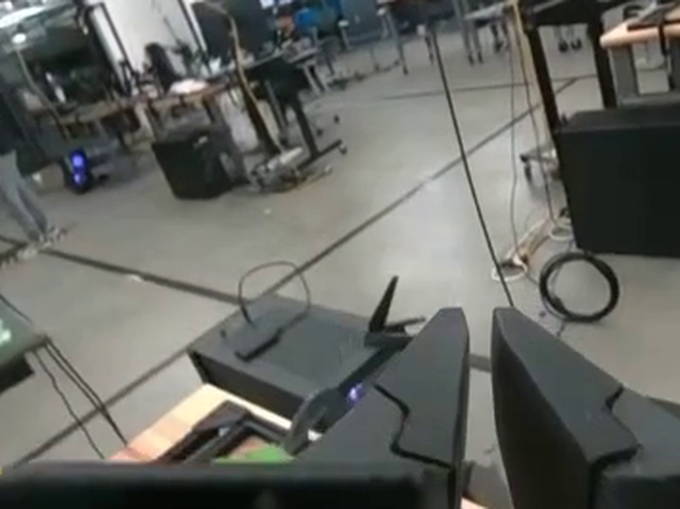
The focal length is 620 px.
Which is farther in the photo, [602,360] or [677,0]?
[677,0]

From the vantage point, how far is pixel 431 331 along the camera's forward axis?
0.303ft

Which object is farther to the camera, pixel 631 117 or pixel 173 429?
pixel 631 117

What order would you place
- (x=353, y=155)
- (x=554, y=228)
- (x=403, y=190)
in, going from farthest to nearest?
(x=353, y=155) > (x=403, y=190) > (x=554, y=228)

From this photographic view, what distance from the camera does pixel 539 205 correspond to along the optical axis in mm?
3196

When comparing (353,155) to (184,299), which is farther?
(353,155)

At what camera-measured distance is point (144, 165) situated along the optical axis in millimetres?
6607

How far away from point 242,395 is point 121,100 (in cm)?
487.6

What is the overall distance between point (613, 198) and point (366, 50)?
4319 millimetres

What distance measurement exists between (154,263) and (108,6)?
2.445 metres

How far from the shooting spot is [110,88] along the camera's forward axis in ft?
18.662

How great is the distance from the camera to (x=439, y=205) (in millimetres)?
3716

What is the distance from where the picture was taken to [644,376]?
1.861 metres

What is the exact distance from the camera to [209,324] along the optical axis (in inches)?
131.73

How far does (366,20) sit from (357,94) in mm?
1075

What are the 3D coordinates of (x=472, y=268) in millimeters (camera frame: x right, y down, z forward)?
(623, 67, 2888)

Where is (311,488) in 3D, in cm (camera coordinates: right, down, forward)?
(-0.1, 1.3, 3.7)

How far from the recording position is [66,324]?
4049 millimetres

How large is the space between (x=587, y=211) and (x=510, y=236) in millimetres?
540

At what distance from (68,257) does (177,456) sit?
4.887 m

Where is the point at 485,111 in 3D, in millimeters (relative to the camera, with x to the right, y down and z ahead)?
(1178, -1152, 4910)

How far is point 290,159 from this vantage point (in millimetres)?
5275

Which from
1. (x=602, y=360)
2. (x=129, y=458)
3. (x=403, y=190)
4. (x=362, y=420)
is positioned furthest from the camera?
(x=403, y=190)
